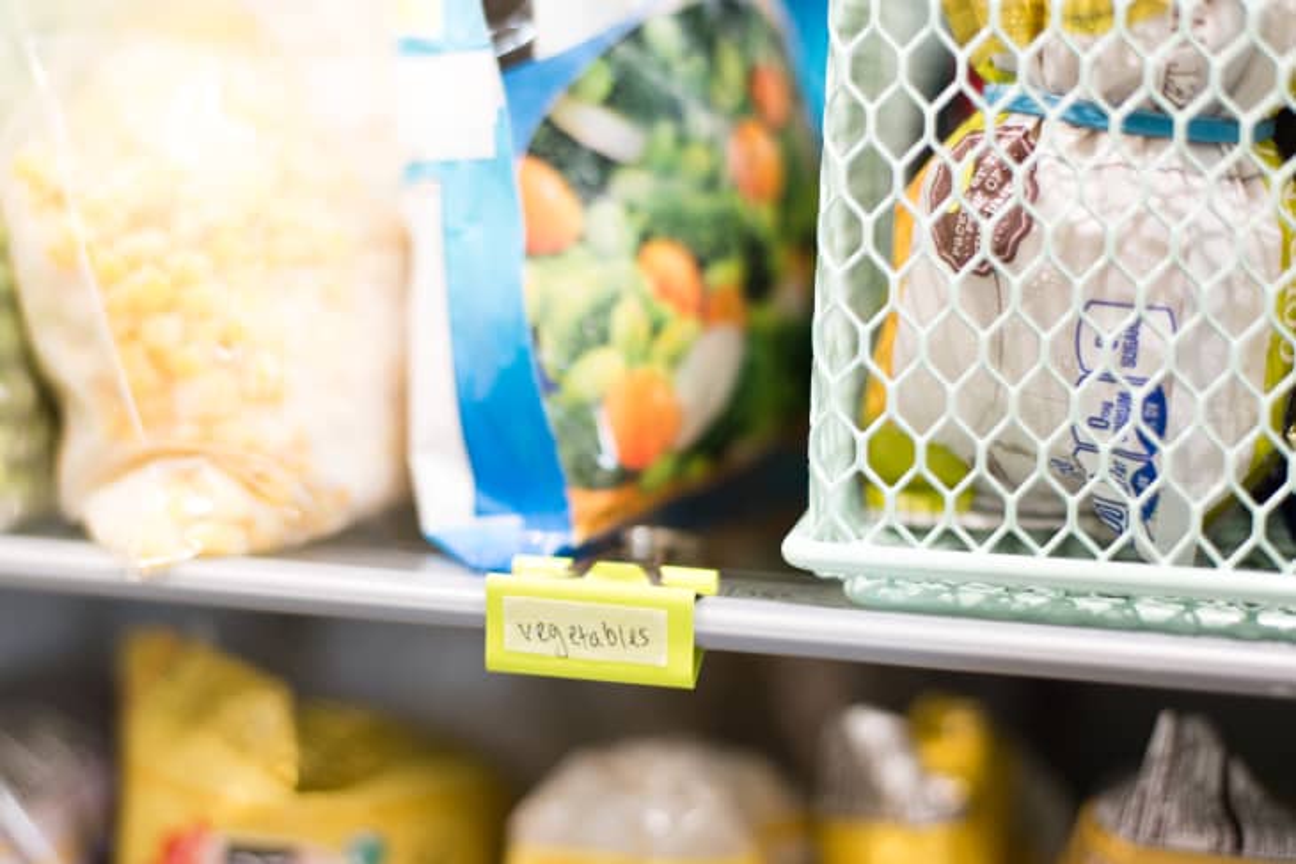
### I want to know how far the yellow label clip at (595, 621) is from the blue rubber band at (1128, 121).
I get 0.178 m.

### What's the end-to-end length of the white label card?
0.041 m or so.

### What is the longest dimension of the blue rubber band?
I'd guess 0.068 m.

